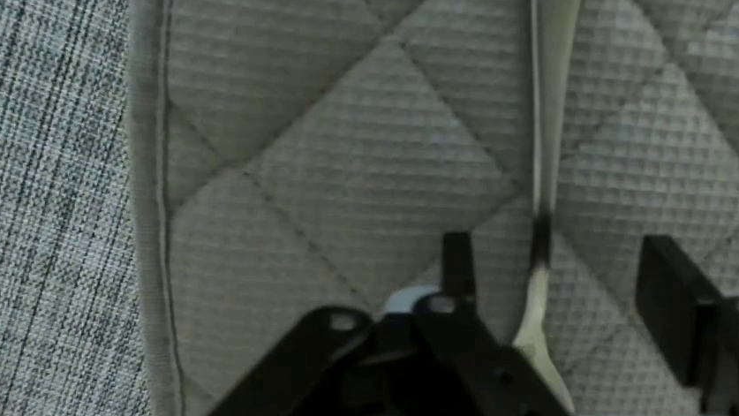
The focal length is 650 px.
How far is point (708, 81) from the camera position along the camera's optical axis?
0.524 ft

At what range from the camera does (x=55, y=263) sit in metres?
0.296

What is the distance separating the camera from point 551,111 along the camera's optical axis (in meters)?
0.160

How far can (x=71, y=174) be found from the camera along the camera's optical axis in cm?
28.6

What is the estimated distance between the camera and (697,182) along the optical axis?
0.167 meters

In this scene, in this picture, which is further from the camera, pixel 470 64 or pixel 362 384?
pixel 470 64

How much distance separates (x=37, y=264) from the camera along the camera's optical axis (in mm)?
296

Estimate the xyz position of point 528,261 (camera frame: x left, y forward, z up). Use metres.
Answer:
(-0.043, 0.171, -0.014)

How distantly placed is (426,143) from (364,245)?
31 millimetres

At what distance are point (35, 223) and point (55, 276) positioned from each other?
0.025 m

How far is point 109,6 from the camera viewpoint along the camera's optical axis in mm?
266

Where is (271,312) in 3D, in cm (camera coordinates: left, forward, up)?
(2.6, 17.7, -2.8)

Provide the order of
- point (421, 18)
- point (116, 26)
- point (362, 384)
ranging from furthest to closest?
point (116, 26), point (421, 18), point (362, 384)

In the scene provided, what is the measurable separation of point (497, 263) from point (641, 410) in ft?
0.230

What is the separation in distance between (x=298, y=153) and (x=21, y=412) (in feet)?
0.768

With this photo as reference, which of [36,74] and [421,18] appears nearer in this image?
[421,18]

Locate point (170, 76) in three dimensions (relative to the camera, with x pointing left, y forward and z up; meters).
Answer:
(0.046, 0.158, 0.031)

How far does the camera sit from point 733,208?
0.171m

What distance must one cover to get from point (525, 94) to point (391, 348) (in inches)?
2.96

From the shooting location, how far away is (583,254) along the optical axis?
0.171 m

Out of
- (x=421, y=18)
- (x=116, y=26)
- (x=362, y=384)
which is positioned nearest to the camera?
(x=362, y=384)

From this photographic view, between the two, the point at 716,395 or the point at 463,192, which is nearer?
the point at 716,395
